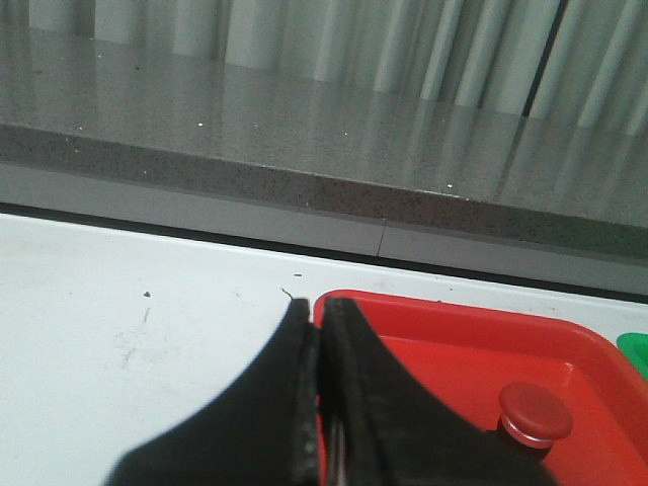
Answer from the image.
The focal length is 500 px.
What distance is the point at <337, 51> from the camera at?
110.8 centimetres.
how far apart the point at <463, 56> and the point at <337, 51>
29.7 centimetres.
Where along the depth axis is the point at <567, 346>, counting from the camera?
44.3 centimetres.
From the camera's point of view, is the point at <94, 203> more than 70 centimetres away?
No.
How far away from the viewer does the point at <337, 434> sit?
8.6 centimetres.
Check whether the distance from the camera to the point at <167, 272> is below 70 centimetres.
Yes.
